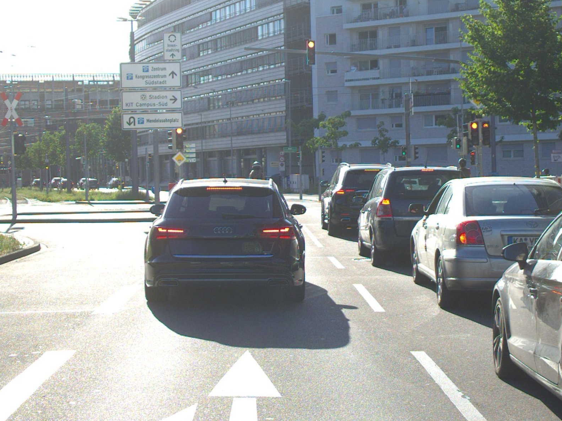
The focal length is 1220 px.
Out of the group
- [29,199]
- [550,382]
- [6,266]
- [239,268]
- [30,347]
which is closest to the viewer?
[550,382]

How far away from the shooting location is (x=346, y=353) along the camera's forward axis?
10.2 metres

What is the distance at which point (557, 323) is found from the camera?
7311mm

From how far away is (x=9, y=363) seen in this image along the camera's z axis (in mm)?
9684

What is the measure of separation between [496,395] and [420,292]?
21.8 ft

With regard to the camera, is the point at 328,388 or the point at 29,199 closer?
the point at 328,388

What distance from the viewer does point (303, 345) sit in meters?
10.6

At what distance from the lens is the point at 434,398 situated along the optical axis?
821 cm

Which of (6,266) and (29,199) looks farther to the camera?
(29,199)

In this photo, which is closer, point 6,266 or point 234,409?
point 234,409

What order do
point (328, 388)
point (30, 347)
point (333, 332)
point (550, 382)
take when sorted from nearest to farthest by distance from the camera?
point (550, 382) < point (328, 388) < point (30, 347) < point (333, 332)

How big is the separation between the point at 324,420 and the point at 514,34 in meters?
25.0

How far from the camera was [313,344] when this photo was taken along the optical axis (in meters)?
10.8

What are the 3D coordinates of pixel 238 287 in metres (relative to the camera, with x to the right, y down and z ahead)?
(-0.46, 0.84, 13.29)

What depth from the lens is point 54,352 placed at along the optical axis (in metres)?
10.2

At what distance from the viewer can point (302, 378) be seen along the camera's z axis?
8.90 meters

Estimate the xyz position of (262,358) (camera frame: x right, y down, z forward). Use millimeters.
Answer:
(-149, 1181, 9831)

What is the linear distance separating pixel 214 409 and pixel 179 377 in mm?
1147

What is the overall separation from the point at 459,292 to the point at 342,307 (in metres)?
1.30

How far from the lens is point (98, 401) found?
7.96 meters

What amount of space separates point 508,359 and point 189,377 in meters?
2.36

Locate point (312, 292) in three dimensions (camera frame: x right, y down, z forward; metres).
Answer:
(0.36, 0.92, 13.76)

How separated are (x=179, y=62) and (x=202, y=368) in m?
30.9
